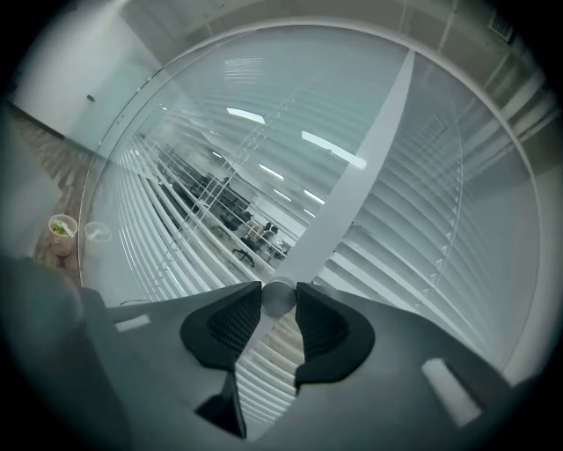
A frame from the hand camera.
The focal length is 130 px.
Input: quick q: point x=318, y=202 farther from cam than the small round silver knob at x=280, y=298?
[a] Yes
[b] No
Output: a
